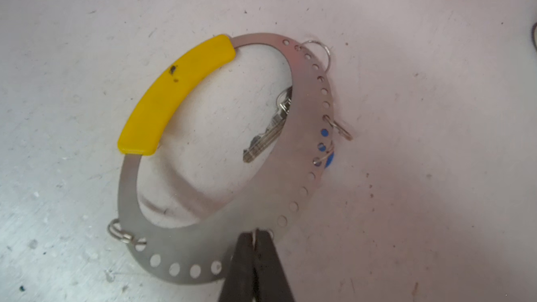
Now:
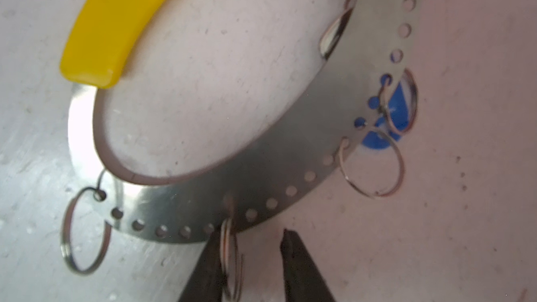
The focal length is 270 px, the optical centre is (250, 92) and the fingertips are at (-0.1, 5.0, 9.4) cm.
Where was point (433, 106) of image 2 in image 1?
[352, 137]
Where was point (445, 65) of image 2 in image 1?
[358, 114]
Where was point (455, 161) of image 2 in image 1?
[365, 176]
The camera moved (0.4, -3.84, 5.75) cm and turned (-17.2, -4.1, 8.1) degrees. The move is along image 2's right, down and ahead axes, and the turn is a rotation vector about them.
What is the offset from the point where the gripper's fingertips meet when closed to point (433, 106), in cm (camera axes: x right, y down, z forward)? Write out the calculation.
Match in image 1: (352, 137)
Lens distortion: small
With the camera's turn undone = (352, 137) rotated by (17.2, 4.1, -8.1) degrees = (375, 39)
Disparity in y = 39 - 106 = -67 px
Pixels from centre = 39 - 92 = -53 px
Depth = (focal length * move down - pixels from centre * move ahead) / disparity = (270 * (-3.84) - (-53) * 5.75) / (-67) = (-1036.8 - (-304.75)) / (-67) = -732.05 / (-67) = 10.9 cm
Right of the camera = (x - centre x) * depth / focal length = (433 - 250) * 10.9 / 270 = 7.4 cm
Down from the camera = (y - centre y) * depth / focal length = (106 - 92) * 10.9 / 270 = 0.6 cm
From the fingertips = (right, down, depth) - fingertips = (7.4, 0.6, 10.9) - (-0.1, 5.0, 9.4) = (7.5, -4.4, 1.5) cm
Between the fingers? no
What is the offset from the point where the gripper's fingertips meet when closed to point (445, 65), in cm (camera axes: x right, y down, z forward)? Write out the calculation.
Match in image 1: (358, 114)
Lens distortion: small
With the camera's turn undone = (358, 114) rotated by (17.2, 4.1, -8.1) degrees = (381, 13)
Disparity in x = 381 - 445 = -64 px
Pixels from centre = 381 - 250 = 131 px
Depth = (focal length * move right - pixels from centre * move ahead) / disparity = (270 * 0.4 - 131 * 5.75) / (-64) = (108 - 753.25) / (-64) = -645.25 / (-64) = 10.1 cm
Right of the camera = (x - centre x) * depth / focal length = (445 - 250) * 10.1 / 270 = 7.3 cm
Down from the camera = (y - centre y) * depth / focal length = (65 - 92) * 10.1 / 270 = -1.0 cm
From the fingertips = (right, down, depth) - fingertips = (7.3, -1.0, 10.1) - (-0.1, 5.0, 9.4) = (7.4, -6.0, 0.7) cm
Between the fingers? no
